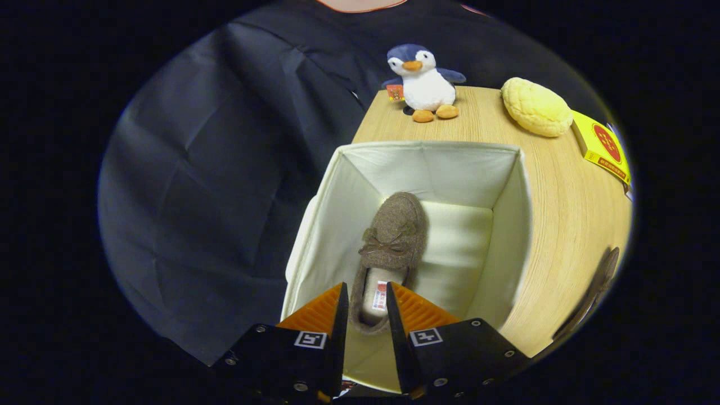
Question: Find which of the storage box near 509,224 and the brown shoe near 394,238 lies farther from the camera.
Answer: brown shoe

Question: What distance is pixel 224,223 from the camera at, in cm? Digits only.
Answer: 46.4

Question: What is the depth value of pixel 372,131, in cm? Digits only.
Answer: 45.2

